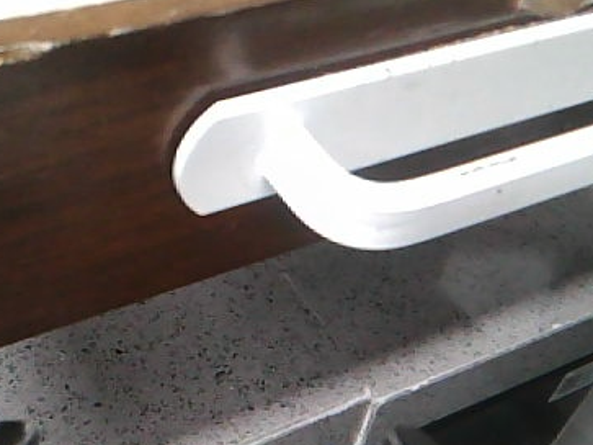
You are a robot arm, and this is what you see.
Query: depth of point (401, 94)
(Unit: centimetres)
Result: Roughly 18.6cm from the viewpoint.
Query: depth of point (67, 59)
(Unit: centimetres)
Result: Roughly 13.6cm from the viewpoint.
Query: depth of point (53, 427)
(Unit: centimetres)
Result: Roughly 28.8cm from the viewpoint.
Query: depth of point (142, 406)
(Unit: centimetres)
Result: Roughly 30.1cm from the viewpoint.
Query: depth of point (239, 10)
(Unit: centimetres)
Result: Roughly 15.1cm from the viewpoint.
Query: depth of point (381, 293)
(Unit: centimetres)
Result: Roughly 36.4cm from the viewpoint.
